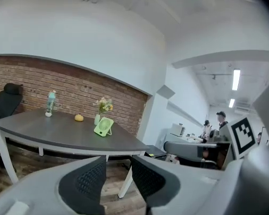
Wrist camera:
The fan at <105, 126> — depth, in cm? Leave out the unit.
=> 64.0
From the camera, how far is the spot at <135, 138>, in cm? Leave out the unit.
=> 82.1
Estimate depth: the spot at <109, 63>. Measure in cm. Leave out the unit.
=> 106.4
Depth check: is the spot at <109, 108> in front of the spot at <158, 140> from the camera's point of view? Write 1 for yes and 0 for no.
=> 1
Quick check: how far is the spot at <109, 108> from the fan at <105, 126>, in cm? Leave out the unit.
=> 30.3
